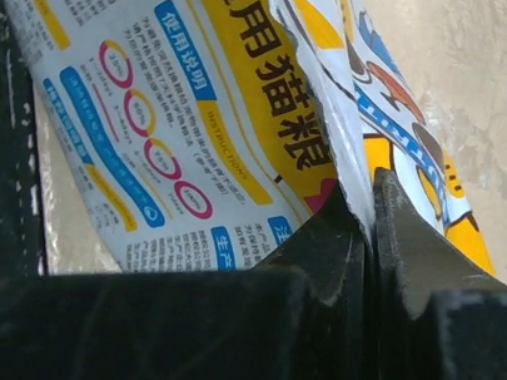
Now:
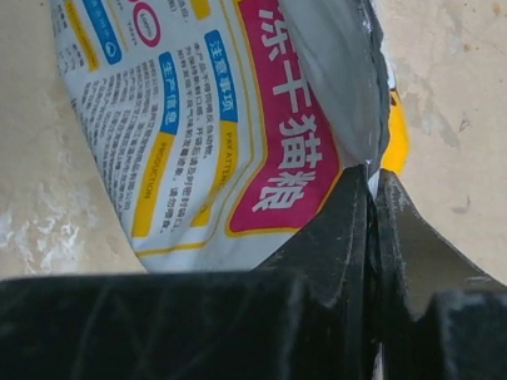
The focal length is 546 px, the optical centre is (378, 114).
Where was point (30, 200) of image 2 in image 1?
[88, 260]
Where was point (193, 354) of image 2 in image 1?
on the gripper
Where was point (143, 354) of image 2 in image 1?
on the gripper
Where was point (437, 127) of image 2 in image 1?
[495, 181]
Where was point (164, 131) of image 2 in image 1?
hidden
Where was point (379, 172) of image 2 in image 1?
on the gripper
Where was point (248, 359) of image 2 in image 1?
on the gripper
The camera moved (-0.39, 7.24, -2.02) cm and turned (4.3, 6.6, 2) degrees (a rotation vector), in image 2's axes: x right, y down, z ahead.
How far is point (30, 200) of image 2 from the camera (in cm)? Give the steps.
In image 1: (88, 260)
Lens distortion: small
Without the rotation = (88, 260) rotated by (-4.3, -6.6, -2) degrees = (0, 330)
Disparity in y = 330 − 200 = 130 px
Pixels from centre = 330 − 114 = 216 px
Depth = (focal length × move down − pixels from centre × move ahead) / disparity = (546 × 7.24 − 216 × (-2.02)) / 130 = (3953.04 − (-436.32)) / 130 = 4389.36 / 130 = 33.8 cm
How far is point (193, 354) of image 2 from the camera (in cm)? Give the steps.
In image 1: it moves with the camera, so can't triangulate
Depth by eye ≈ 3.1 cm
